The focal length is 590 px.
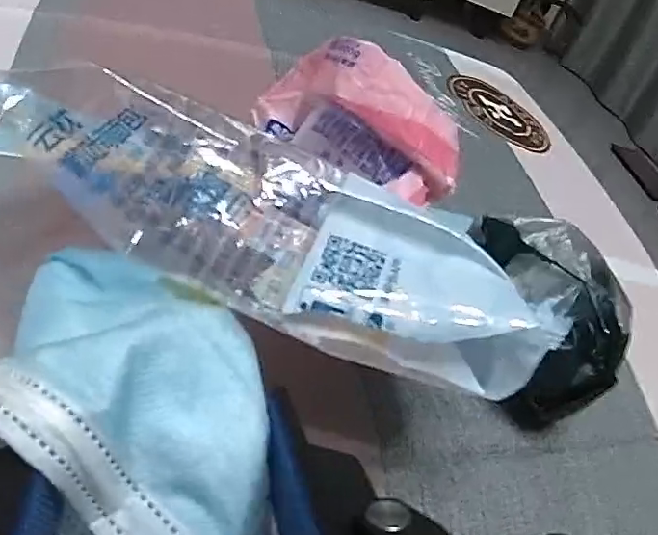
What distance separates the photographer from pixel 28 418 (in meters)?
0.083

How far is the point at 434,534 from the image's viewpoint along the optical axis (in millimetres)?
80

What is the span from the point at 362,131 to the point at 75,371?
0.413 ft

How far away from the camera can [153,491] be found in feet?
0.309

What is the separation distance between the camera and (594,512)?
184 mm

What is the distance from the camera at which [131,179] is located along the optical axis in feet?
0.392

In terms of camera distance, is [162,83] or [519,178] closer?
[162,83]

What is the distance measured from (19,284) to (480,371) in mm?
122

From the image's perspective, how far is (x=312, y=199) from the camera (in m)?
0.137

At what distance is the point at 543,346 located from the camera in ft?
0.427

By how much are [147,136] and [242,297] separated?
0.138ft

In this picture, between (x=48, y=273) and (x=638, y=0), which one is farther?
(x=638, y=0)

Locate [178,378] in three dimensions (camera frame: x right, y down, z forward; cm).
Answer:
(-2.7, 2.0, 10.4)

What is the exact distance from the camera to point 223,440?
0.102 metres

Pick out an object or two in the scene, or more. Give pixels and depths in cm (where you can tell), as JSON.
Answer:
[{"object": "pink wrapper", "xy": [367, 120], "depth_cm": 18.6}, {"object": "face mask", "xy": [150, 399], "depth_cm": 9.9}, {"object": "clear bag", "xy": [237, 226]}]

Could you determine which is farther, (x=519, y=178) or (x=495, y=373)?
(x=519, y=178)

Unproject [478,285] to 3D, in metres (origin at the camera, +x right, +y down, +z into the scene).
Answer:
(0.034, 0.004, 0.133)

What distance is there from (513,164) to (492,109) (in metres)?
0.067
